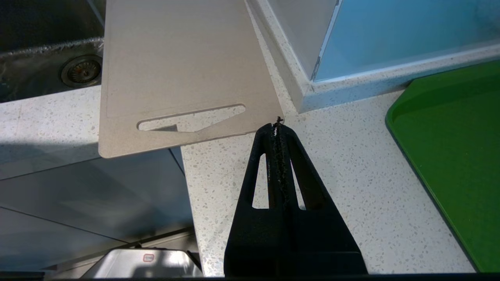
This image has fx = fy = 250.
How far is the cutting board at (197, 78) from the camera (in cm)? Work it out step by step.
Real size ≈ 25.7 cm
Edges: (102, 78), (270, 78)
Size in the image = 270 − 102 = 168 px
Distance = focal length × real size ÷ size in the image = 250 × 25.7 ÷ 168 = 38.2 cm
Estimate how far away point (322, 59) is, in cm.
29.7
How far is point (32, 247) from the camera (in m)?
0.710
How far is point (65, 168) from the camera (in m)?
0.388
